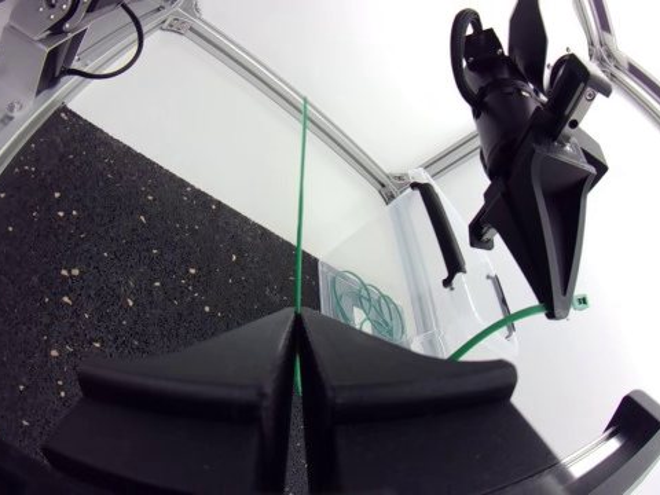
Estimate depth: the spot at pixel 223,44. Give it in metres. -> 0.47 metres.
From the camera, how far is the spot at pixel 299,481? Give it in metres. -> 0.23 metres.
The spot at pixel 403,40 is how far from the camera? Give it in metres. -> 0.52 metres.
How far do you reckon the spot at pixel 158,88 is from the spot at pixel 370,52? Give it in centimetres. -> 42 centimetres.
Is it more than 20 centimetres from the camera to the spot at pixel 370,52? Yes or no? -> Yes.
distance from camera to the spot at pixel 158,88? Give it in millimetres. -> 326 millimetres.
